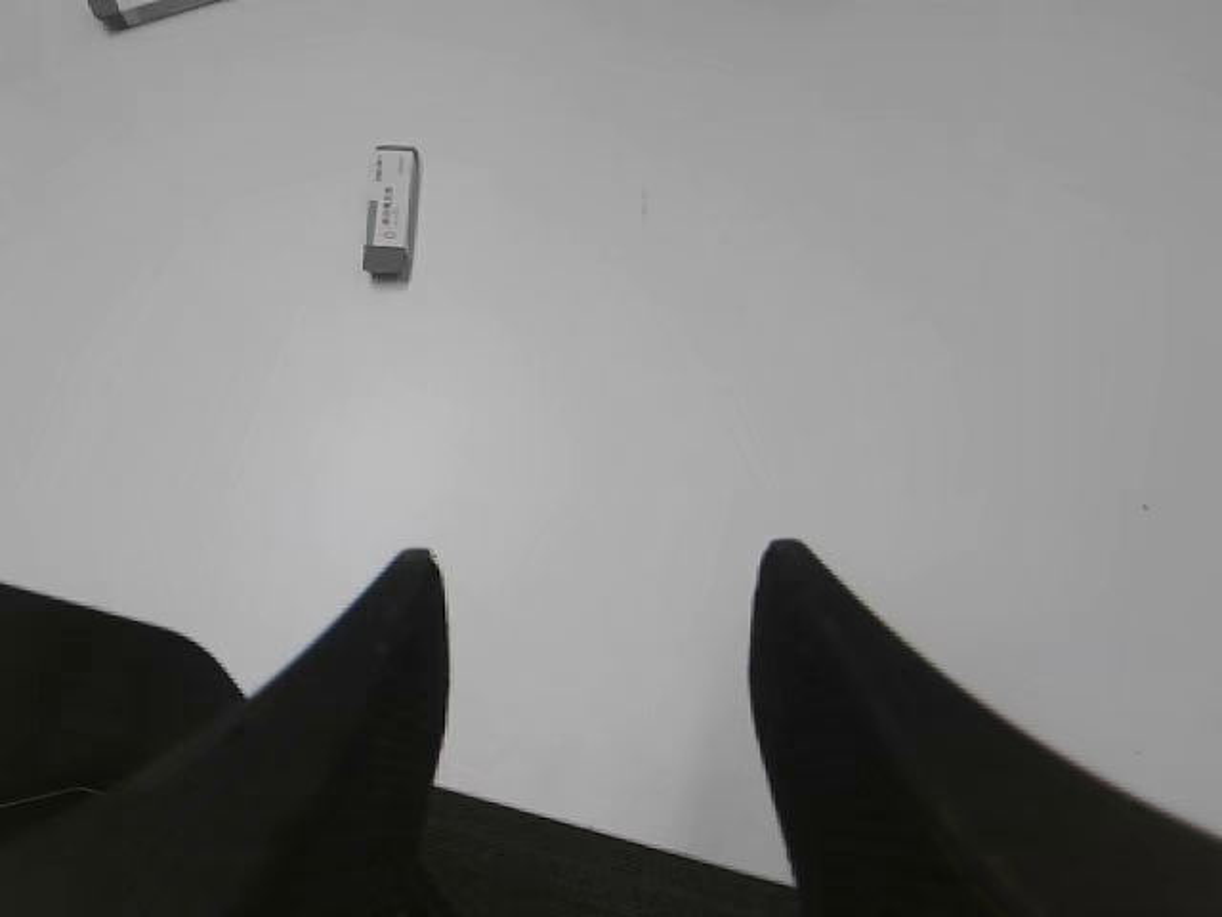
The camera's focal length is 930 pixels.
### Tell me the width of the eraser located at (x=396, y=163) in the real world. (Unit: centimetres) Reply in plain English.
The eraser located at (x=396, y=163) has a width of 1.8 cm.

